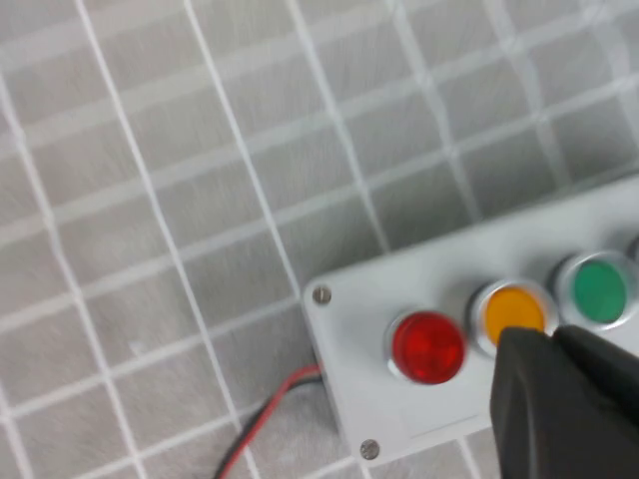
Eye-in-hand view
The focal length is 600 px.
(1) What's the camera depth reading for the point at (x=625, y=193) in inches? Leave out the unit.
Solution: 9.1
(2) Length of the straight line joining the point at (x=625, y=193) and the point at (x=602, y=333) in inches? Leave out the unit.
Solution: 2.2
(3) Which has the larger depth value, the point at (x=602, y=333) or the point at (x=46, y=413)?
Solution: point at (x=46, y=413)
(4) closest to cam between the point at (x=638, y=281) and the point at (x=166, y=393)?
Solution: point at (x=638, y=281)
(5) Estimate how far from the lens the point at (x=518, y=378) is. [inches] Leave out the unit.
Solution: 3.9
(6) What's the camera depth reading for the point at (x=455, y=241) in inches? Leave out the unit.
Solution: 8.9
